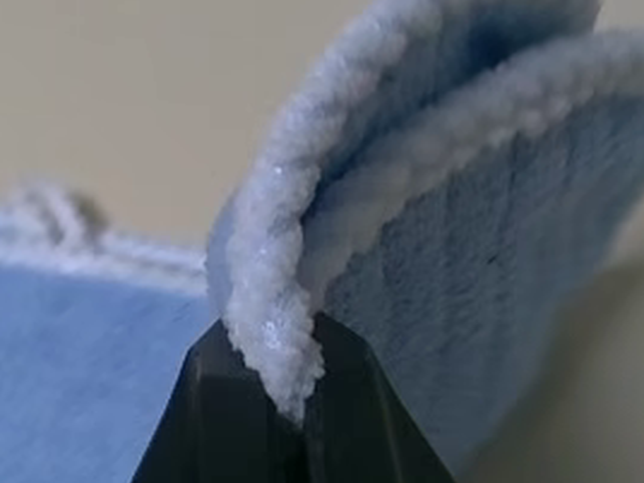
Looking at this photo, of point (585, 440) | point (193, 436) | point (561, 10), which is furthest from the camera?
point (585, 440)

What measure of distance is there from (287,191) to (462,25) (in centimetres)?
3.7

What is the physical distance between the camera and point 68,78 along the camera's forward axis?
30.0cm

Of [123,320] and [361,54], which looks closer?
[361,54]

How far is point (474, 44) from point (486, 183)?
2.0cm

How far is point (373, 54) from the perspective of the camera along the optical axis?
0.416ft

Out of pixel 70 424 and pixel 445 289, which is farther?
pixel 70 424

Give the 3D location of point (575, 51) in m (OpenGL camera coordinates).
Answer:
(0.037, 0.028, -0.146)

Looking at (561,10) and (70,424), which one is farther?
(70,424)

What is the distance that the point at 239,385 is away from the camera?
10.4 centimetres

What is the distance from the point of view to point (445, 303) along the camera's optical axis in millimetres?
159

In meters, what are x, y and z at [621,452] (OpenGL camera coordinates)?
(0.069, -0.049, -0.228)

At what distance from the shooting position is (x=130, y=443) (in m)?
0.242

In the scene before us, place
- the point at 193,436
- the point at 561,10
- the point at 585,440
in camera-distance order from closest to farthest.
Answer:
1. the point at 193,436
2. the point at 561,10
3. the point at 585,440

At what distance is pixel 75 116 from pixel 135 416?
0.340 feet

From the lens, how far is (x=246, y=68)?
0.948 feet

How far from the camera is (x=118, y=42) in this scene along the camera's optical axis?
302mm

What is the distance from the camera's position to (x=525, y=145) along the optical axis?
14.5 centimetres

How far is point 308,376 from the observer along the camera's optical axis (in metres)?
0.106

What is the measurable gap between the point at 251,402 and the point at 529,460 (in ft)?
0.478

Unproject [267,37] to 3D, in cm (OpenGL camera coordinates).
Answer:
(-1.7, 6.2, -29.2)

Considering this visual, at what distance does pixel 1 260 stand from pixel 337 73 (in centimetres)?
17.6

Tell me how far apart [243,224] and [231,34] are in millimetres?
187
